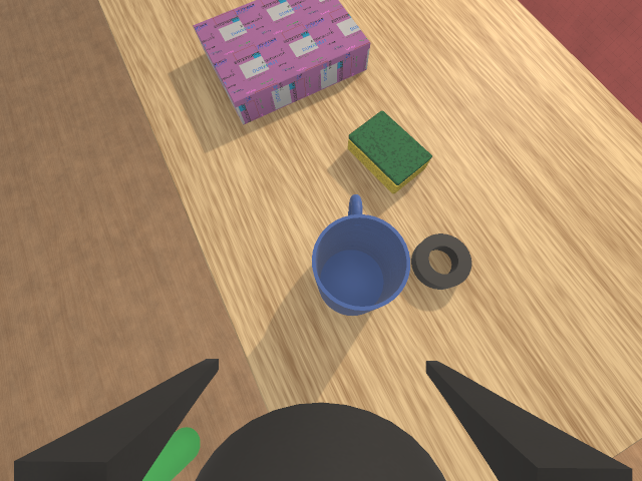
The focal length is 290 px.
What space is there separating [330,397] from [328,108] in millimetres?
361

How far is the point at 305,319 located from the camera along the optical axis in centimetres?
33.0

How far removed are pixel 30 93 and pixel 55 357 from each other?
107.9cm

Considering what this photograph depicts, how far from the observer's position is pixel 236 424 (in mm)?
850

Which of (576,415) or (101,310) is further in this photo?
(101,310)

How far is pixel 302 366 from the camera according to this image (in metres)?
0.317

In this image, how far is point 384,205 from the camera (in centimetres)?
36.6

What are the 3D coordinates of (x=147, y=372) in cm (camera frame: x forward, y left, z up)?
(89.7, 52.6, -40.1)

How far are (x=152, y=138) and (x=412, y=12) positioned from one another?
1.041 m

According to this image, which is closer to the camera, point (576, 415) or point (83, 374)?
point (576, 415)

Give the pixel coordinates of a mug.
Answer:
(359, 263)

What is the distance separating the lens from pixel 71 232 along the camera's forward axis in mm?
1034

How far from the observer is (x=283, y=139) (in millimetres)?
397

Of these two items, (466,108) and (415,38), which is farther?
(415,38)

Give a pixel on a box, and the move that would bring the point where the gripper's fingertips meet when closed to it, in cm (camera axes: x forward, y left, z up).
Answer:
(282, 51), offset (23.8, 5.1, 30.8)

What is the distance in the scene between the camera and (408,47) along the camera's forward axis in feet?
1.427

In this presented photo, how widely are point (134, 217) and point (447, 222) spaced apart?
3.490 ft

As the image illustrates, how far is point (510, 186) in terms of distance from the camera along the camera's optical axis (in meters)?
0.368

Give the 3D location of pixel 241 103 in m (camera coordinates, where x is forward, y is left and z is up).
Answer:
(0.371, 0.100, 0.172)

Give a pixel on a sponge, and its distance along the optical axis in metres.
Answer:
(388, 151), 0.353 metres
